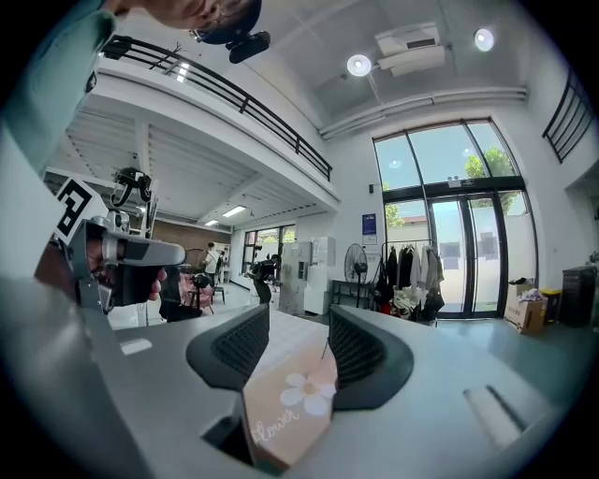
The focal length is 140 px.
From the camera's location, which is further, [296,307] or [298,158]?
[296,307]

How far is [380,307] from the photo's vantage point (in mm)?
2205

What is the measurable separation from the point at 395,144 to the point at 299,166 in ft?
9.120

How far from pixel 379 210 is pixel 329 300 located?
7.209ft

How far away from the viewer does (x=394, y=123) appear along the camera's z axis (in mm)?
2578

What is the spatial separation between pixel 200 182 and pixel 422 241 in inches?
184.98

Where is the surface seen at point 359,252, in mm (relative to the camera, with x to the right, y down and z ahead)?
(1033, 267, 2329)

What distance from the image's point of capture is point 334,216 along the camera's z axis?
133.28 inches

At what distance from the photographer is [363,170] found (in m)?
3.057

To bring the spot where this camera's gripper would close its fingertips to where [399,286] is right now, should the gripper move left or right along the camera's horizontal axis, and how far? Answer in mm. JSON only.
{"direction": "right", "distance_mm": 1683}

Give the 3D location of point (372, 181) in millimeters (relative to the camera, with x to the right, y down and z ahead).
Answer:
(1658, -1278, 2886)

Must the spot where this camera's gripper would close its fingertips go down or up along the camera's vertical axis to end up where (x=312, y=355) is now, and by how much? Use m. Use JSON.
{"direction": "down", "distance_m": 0.424}

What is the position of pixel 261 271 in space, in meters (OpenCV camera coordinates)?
(-0.845, 0.762, 2.949)

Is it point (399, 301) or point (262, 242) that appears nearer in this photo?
point (399, 301)

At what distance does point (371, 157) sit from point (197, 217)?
6.390 meters

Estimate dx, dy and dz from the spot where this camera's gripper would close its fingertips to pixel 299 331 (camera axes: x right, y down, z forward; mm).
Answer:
(4, 470, 582)

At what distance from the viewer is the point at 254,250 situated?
17.528 feet

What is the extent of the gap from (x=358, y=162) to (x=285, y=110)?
2.161 metres

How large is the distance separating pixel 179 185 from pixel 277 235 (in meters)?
3.271

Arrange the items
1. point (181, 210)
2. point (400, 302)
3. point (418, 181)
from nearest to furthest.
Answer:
point (400, 302) → point (418, 181) → point (181, 210)

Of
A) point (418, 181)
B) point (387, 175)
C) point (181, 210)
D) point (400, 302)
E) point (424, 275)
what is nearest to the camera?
point (424, 275)

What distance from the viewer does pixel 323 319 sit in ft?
7.952

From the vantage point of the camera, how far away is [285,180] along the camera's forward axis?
2.132 m

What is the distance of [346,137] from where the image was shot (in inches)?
136.85

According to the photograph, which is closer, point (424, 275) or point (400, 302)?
point (424, 275)

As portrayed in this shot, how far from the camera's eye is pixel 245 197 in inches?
133.83

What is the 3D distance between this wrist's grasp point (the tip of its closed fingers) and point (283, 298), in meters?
3.732
